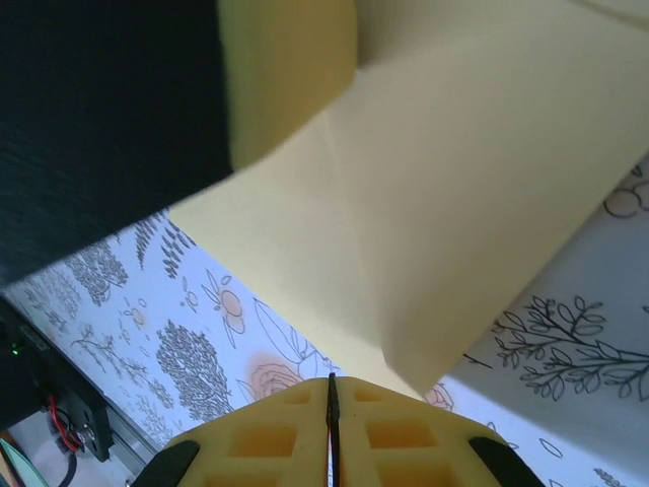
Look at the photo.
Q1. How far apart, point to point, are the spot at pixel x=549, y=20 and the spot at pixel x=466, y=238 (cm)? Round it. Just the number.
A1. 4

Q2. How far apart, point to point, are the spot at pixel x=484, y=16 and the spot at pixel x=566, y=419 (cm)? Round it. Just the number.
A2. 8

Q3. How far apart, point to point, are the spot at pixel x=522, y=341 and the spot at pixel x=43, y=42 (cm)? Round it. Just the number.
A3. 9

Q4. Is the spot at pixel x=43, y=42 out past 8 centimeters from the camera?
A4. no

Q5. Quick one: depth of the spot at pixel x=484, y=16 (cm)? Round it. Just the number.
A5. 7

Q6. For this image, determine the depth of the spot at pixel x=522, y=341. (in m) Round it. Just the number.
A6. 0.08

